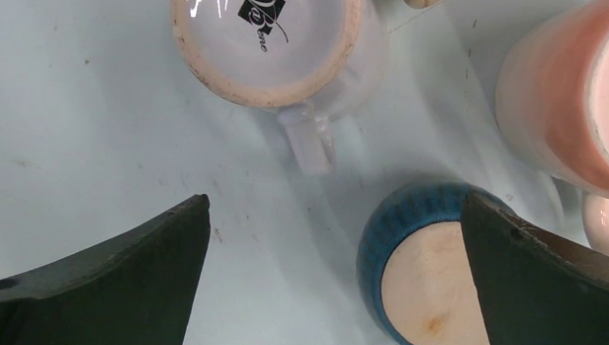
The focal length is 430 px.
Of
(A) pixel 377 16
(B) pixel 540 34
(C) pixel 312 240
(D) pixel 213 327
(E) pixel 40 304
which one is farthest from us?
(D) pixel 213 327

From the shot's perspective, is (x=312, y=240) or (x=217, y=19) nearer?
(x=217, y=19)

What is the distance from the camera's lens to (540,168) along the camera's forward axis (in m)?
0.203

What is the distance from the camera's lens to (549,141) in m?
0.160

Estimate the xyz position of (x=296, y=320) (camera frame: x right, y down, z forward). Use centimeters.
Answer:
(-0.4, 9.0, 26.5)

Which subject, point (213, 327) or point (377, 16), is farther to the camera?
point (213, 327)

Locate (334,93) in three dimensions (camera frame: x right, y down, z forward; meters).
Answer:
(0.013, -0.034, 0.183)

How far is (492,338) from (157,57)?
223mm

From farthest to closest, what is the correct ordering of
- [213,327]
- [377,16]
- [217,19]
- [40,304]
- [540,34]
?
[213,327] → [377,16] → [540,34] → [217,19] → [40,304]

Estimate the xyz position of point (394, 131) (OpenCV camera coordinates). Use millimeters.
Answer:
(51, -23, 234)

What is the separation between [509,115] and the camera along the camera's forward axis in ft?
0.652

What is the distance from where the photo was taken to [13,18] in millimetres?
262

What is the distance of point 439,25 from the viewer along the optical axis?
22.0cm

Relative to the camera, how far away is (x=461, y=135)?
0.749 feet

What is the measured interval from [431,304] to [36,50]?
10.40 inches

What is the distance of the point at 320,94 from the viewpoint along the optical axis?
6.62 inches

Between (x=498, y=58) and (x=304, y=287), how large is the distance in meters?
0.172

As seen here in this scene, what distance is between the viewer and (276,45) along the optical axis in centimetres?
15.0

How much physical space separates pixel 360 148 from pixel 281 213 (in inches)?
2.37

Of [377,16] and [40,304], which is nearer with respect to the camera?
[40,304]

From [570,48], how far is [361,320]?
0.610ft

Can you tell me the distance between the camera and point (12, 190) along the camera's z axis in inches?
11.12
